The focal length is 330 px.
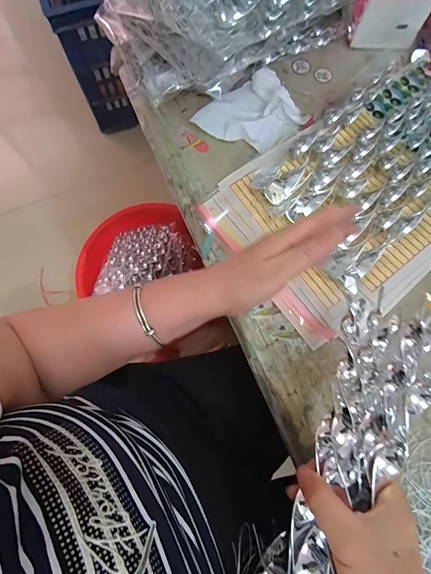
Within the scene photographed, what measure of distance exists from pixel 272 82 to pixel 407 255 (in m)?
0.29

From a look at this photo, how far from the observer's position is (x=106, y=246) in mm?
1003

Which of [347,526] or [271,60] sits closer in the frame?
[347,526]

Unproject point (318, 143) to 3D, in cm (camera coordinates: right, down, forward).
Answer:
(13.0, -18.1, 41.2)

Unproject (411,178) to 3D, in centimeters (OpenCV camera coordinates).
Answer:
(24.1, -13.3, 40.2)

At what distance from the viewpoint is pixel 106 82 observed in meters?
1.08

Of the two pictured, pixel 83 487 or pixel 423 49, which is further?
pixel 423 49

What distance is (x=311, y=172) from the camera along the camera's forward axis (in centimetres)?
39.9

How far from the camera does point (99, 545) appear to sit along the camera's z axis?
0.565ft

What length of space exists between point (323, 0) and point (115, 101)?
3.119ft

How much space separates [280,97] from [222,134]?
85 millimetres

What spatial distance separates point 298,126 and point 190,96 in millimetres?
158

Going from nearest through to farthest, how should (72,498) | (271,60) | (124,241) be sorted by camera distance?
(72,498) → (271,60) → (124,241)

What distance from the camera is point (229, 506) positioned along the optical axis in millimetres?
317

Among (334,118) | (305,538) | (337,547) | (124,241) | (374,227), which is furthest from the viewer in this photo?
(124,241)

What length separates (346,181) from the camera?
399mm

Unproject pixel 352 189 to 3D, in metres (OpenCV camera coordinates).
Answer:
(0.166, -0.118, 0.396)

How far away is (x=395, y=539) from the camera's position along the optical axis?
0.22 metres

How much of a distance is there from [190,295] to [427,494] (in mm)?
308

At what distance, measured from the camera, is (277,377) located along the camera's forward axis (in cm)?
35.5

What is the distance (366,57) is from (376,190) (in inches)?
9.57

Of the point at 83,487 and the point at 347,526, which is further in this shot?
the point at 347,526

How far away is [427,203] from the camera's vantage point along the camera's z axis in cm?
39.1
